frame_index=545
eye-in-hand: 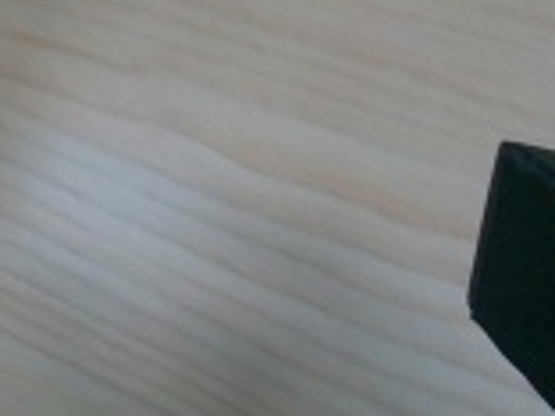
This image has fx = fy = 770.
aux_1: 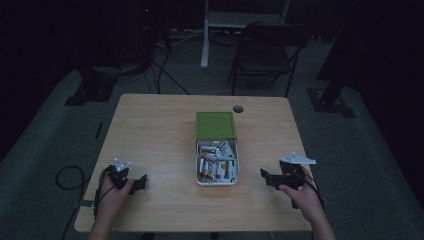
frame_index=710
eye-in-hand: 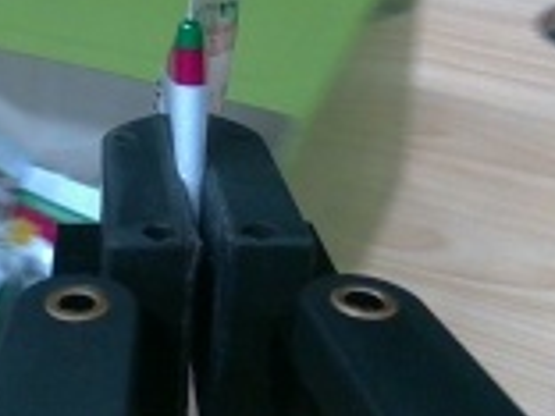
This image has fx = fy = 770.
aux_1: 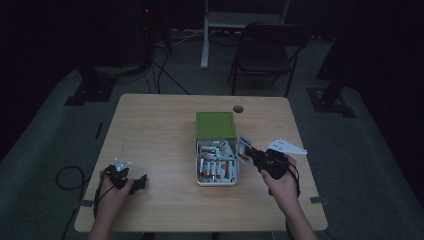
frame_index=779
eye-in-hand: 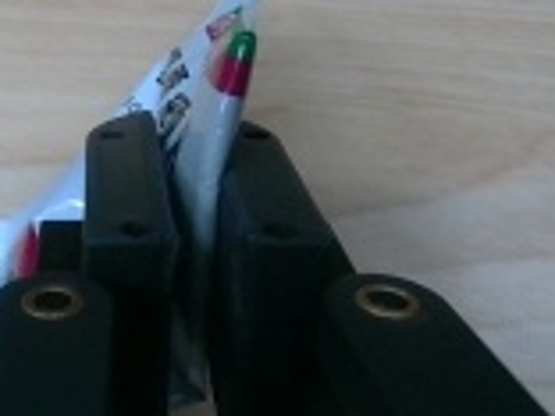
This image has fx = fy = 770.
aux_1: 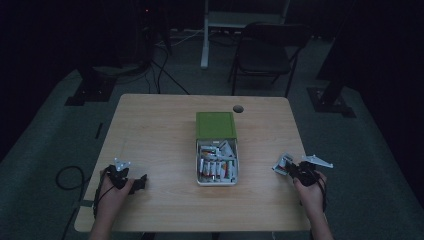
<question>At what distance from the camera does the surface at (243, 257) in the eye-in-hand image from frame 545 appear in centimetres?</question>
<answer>19.2 cm.</answer>
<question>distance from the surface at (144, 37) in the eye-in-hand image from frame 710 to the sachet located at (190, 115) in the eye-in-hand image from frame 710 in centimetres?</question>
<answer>13.9 cm.</answer>
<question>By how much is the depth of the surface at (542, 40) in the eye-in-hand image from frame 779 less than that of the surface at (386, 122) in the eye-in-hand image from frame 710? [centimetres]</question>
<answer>12.6 cm.</answer>
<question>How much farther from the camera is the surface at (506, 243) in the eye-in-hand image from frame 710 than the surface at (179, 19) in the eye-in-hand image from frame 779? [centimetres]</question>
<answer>16.5 cm.</answer>
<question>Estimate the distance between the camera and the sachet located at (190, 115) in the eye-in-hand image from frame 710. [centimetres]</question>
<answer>9.2 cm.</answer>
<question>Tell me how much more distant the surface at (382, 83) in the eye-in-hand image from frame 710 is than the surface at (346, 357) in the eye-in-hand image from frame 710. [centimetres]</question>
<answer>19.9 cm.</answer>
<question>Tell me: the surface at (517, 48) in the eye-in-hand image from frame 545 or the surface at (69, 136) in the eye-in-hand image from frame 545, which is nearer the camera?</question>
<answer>The surface at (69, 136) in the eye-in-hand image from frame 545.</answer>
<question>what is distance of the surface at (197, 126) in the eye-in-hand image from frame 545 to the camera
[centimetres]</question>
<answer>20.8 cm.</answer>
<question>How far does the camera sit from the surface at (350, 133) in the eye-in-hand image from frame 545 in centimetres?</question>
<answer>21.2 cm.</answer>
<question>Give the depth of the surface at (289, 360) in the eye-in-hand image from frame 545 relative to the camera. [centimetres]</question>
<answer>18.2 cm.</answer>
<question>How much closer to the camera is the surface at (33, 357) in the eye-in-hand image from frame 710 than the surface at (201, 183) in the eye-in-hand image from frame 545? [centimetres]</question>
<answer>13.7 cm.</answer>
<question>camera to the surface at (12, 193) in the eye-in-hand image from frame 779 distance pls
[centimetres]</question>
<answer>14.4 cm.</answer>
